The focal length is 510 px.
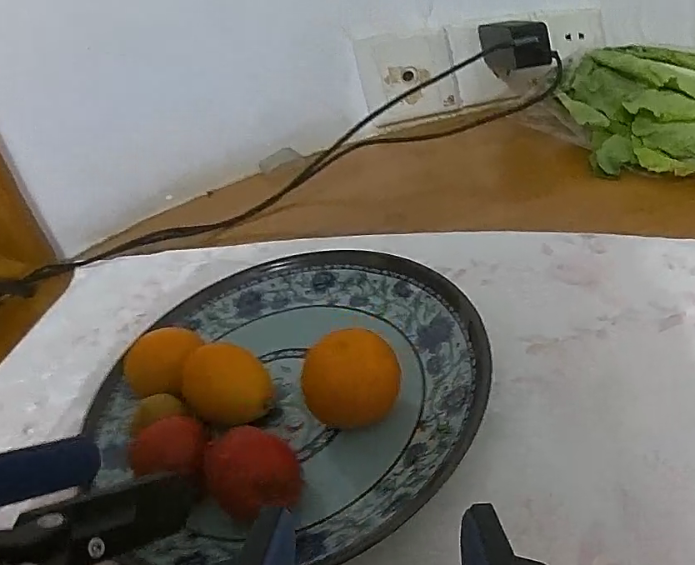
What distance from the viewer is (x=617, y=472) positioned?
0.141 m

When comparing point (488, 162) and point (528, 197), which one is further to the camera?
point (488, 162)

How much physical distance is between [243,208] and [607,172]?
277 millimetres

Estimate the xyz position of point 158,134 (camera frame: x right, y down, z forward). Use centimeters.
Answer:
(-17.2, -14.1, 43.7)

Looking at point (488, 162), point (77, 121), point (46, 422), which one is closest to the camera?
point (46, 422)

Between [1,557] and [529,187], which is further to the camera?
[529,187]

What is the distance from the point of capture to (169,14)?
0.385 metres

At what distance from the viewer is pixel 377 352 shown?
173mm

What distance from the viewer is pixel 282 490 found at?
14.8 centimetres

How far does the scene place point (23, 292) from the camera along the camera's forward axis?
42.1 centimetres

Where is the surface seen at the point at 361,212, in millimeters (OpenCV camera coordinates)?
(9, -48, 348)

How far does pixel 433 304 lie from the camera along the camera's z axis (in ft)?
0.705

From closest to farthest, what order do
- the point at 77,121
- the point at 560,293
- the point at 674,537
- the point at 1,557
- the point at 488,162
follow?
the point at 1,557
the point at 674,537
the point at 560,293
the point at 488,162
the point at 77,121

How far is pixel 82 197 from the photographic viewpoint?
1.449 feet

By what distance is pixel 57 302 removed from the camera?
375 mm

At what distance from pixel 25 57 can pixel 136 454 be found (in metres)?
0.395

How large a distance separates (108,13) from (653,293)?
45.2 centimetres

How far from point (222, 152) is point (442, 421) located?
0.371 meters

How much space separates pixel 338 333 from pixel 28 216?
398 millimetres

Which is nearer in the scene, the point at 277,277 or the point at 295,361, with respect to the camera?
the point at 295,361

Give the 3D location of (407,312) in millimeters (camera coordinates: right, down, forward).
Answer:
(26, 13, 222)

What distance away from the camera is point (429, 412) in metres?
0.175

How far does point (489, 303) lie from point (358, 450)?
3.78 inches
